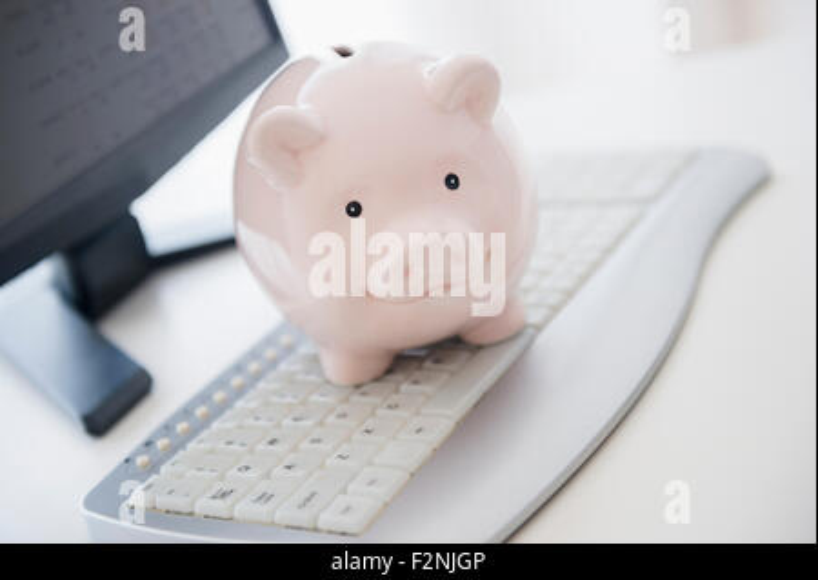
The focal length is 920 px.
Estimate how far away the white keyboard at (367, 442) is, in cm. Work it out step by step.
Edge pixels: (97, 541), (740, 151)
Actual span ≈ 37.9 cm
Span in pixels = √((740 - 97)² + (541 - 151)²) = 752 px
Distance = focal length · actual span / span in pixels = 920 · 37.9 / 752 = 46.4 cm
